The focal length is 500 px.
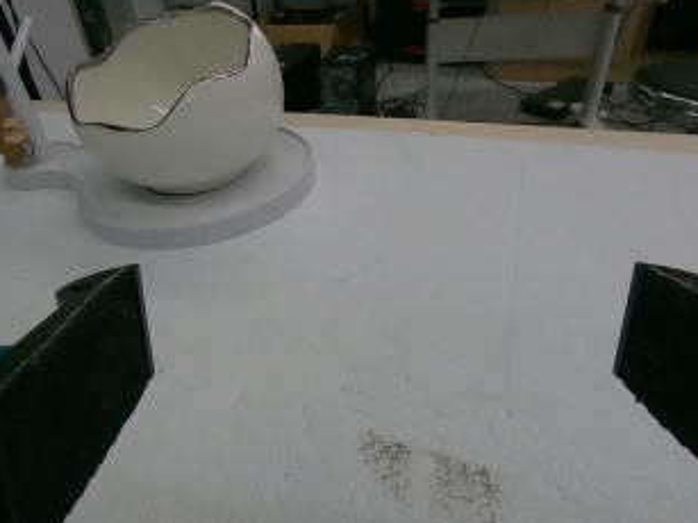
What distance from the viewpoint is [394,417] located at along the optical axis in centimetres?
19.5

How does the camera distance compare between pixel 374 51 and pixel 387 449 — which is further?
pixel 374 51

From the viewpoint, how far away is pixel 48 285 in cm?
27.4

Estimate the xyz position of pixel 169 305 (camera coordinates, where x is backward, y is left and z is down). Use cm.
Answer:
(-25.6, 9.4, 2.3)

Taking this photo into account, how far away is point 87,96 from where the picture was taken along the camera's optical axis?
0.31m

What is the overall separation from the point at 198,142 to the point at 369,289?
0.424 feet

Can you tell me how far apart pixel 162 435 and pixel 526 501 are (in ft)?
0.45

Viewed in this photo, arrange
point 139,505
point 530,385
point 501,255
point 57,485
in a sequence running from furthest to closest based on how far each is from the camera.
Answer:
point 501,255 → point 530,385 → point 139,505 → point 57,485

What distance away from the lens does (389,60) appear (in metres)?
2.72

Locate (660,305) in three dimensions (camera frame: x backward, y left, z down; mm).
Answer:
(-86, -53, 8)

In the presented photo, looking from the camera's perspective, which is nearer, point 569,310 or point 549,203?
point 569,310

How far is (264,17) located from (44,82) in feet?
4.31

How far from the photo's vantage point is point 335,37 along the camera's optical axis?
2.44m

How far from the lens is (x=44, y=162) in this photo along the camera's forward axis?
382 mm

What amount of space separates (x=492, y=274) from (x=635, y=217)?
4.12 inches

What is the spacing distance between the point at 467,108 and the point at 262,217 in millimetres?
2067

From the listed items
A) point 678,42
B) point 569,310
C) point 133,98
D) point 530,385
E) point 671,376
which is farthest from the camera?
point 678,42

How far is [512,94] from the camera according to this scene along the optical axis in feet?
7.49

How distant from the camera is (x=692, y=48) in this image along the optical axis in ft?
7.02

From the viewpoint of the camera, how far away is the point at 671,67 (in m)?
1.08

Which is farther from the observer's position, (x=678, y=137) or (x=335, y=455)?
(x=678, y=137)

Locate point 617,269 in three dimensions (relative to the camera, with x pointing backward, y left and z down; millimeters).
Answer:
(-259, -138, 4)

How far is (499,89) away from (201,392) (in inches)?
95.72
